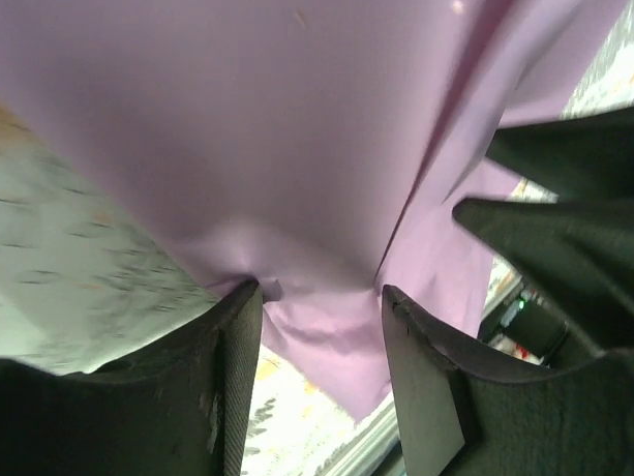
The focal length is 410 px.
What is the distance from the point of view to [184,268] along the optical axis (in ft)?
0.40

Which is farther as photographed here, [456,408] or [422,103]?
[422,103]

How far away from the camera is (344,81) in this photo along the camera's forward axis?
125mm

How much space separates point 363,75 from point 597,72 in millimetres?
263

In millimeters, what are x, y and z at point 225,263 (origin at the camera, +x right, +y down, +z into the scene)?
(-30, 8, 134)

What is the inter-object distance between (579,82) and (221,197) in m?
0.28

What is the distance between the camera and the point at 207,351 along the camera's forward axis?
0.08 metres

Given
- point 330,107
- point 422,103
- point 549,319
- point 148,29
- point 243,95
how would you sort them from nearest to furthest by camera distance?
point 148,29 < point 243,95 < point 330,107 < point 422,103 < point 549,319

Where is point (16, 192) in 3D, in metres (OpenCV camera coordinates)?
(-0.061, -0.009, 0.081)

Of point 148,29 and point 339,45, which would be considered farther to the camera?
point 339,45

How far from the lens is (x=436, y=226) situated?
0.679 feet

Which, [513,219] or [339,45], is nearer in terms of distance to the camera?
[339,45]

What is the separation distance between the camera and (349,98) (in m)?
0.13

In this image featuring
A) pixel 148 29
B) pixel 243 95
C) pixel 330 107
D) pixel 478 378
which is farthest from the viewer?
pixel 330 107

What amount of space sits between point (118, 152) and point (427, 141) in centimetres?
12.2

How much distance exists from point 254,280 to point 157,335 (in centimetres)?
3.7

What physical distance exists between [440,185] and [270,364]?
11.6 centimetres

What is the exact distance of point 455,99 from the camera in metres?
0.17

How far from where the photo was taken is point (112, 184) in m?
0.09

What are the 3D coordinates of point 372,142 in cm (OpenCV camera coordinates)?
(2.0, -3.5, 14.8)

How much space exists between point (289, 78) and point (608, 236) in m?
0.11

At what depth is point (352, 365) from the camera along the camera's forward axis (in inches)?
9.19

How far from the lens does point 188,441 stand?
7.1 cm
